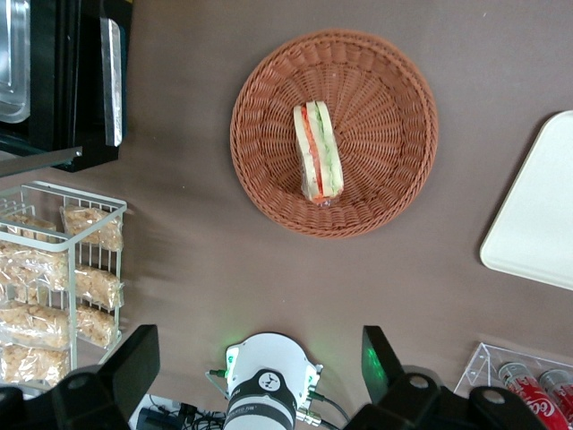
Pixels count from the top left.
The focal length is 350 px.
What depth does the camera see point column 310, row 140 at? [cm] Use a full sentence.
Point column 310, row 140 has a depth from the camera of 47.8 cm.
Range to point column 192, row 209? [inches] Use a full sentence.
Seen from the camera, point column 192, row 209 lies at a depth of 24.1 in.
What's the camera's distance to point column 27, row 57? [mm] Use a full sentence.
Relative to the camera, point column 27, row 57 sits at a depth of 429 mm.
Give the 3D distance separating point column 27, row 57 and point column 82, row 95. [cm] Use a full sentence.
The vector from point column 27, row 57 to point column 82, row 95 has a length of 7.9 cm.
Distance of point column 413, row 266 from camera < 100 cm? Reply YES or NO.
YES
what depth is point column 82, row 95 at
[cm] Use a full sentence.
In camera coordinates, point column 82, row 95 has a depth of 43.4 cm.
